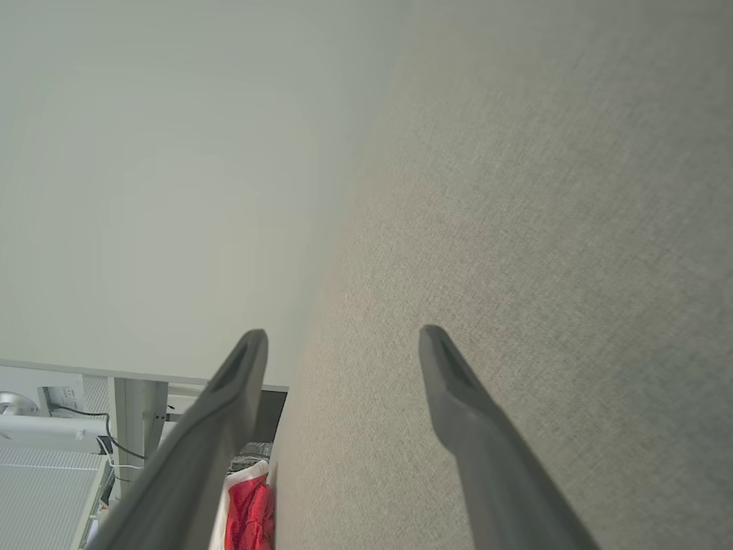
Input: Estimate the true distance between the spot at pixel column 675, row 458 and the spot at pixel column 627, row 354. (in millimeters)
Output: ~32 millimetres.
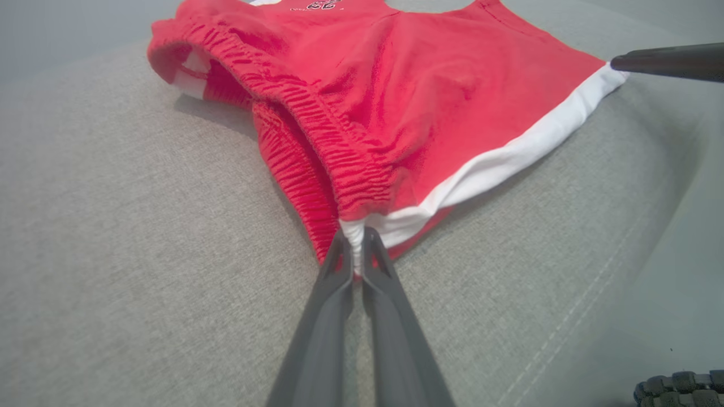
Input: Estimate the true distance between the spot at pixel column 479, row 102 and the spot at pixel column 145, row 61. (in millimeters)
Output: ~271 millimetres.
